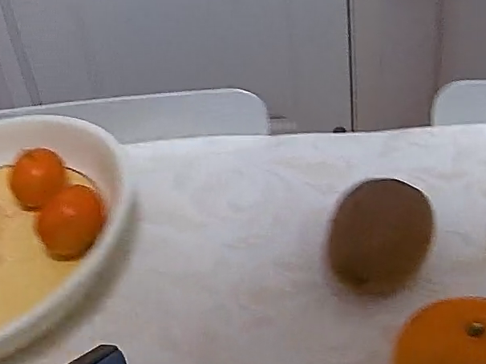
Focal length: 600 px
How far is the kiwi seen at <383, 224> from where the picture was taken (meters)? About 0.273 meters.
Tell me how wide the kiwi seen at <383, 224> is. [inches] About 1.8 inches.
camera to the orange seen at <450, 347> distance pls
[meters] The depth is 0.207 meters.
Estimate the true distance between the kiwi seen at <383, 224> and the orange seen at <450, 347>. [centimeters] That's roughly 8.0 centimeters.
